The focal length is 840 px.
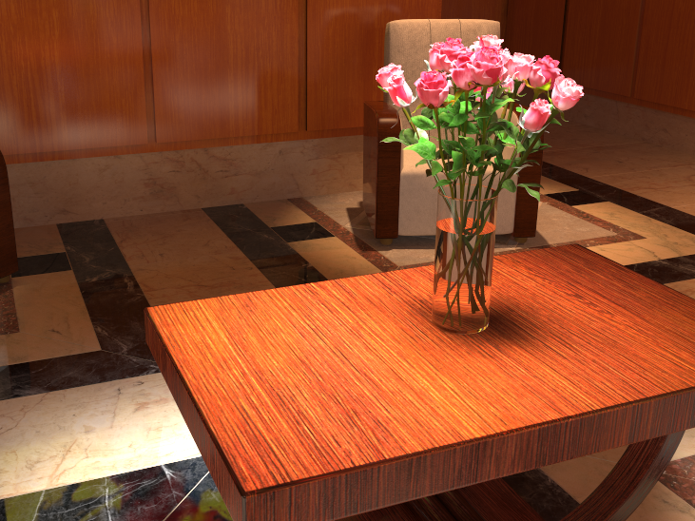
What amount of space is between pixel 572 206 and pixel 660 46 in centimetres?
191

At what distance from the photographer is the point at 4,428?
7.71 feet

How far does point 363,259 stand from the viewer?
12.1 ft

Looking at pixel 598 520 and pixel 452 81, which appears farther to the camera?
pixel 452 81

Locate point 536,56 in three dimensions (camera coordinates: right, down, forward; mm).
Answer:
(1547, -1671, 6912)

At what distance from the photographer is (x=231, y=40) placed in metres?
4.09

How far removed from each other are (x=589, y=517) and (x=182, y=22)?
301 centimetres

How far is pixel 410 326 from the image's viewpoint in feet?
5.82

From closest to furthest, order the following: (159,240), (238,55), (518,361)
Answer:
1. (518,361)
2. (159,240)
3. (238,55)

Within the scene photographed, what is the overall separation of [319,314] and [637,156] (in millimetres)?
4308

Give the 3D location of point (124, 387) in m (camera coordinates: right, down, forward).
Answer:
(-0.69, 0.39, 2.58)

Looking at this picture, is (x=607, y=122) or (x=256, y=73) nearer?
(x=256, y=73)

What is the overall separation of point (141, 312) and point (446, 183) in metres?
1.82

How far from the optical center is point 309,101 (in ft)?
14.3

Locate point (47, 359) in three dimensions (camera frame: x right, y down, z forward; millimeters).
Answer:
(-986, 326, 2738)

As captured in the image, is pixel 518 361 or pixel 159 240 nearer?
pixel 518 361

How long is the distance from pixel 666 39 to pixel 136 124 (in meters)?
3.62

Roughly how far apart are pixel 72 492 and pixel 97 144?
227 centimetres

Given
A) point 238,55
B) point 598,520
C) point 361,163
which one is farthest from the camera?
point 361,163

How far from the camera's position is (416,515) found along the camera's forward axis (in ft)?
6.47

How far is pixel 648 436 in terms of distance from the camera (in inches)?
60.8

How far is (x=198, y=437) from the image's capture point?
4.80 ft

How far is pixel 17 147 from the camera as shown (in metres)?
3.84
